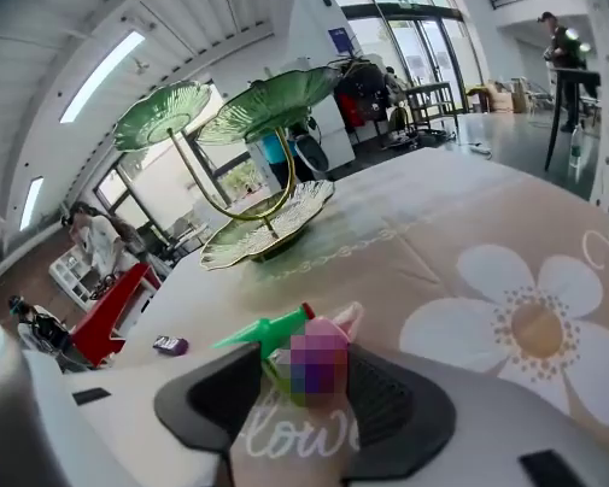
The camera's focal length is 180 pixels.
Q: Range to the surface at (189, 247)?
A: approx. 335.1 cm
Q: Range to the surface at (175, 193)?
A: approx. 319.0 cm
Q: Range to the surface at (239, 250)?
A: approx. 29.6 cm
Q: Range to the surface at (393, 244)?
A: approx. 18.4 cm
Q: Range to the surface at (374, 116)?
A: approx. 215.5 cm
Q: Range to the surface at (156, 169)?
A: approx. 291.1 cm
